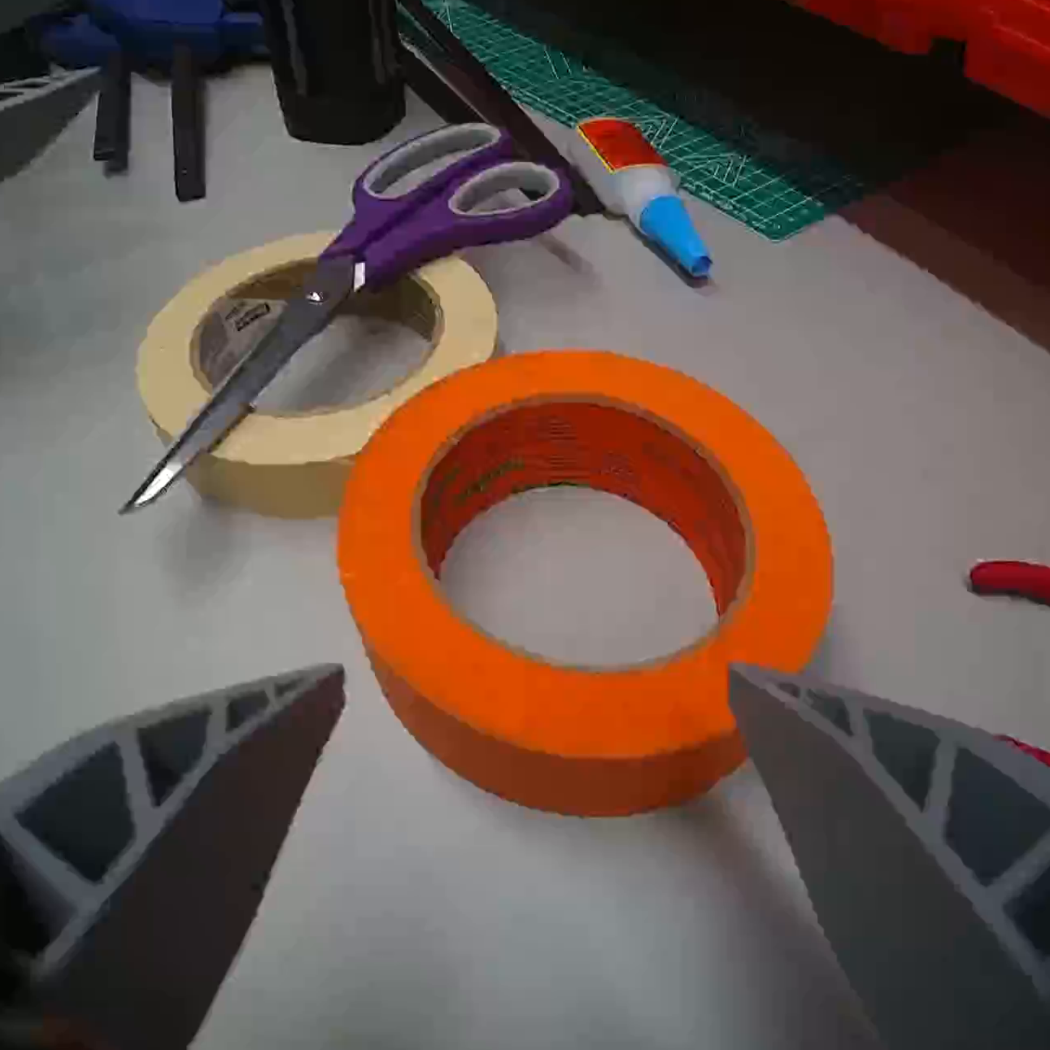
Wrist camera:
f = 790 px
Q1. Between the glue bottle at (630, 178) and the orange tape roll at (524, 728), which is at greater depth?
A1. The glue bottle

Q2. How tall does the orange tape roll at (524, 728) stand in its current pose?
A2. 0.038 metres

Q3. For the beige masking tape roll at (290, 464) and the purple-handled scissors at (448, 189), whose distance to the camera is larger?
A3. The purple-handled scissors

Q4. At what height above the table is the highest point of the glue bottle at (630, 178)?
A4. 0.022 metres

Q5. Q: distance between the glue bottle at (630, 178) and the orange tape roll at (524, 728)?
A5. 0.242 metres

